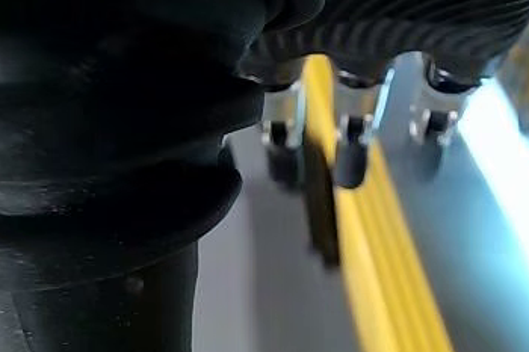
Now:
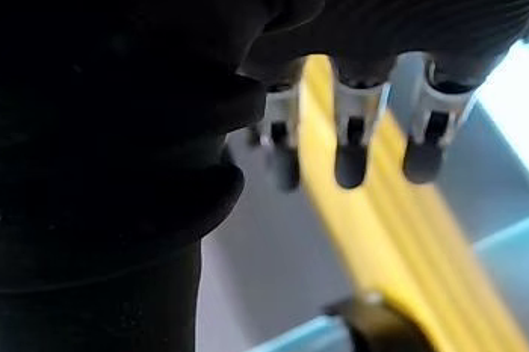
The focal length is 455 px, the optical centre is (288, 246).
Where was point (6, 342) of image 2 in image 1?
on the gripper
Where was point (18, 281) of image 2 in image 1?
on the gripper
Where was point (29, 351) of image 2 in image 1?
on the gripper
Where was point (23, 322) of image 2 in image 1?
on the gripper
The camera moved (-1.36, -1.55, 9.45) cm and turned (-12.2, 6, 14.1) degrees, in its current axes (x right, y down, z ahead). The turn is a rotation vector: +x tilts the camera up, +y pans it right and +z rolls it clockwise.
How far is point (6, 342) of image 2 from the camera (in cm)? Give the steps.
Same point in image 1: it moves with the camera, so can't triangulate
Depth ≈ 7.0 cm
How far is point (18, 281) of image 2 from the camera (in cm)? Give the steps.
Same point in image 1: it moves with the camera, so can't triangulate
Depth ≈ 6.1 cm
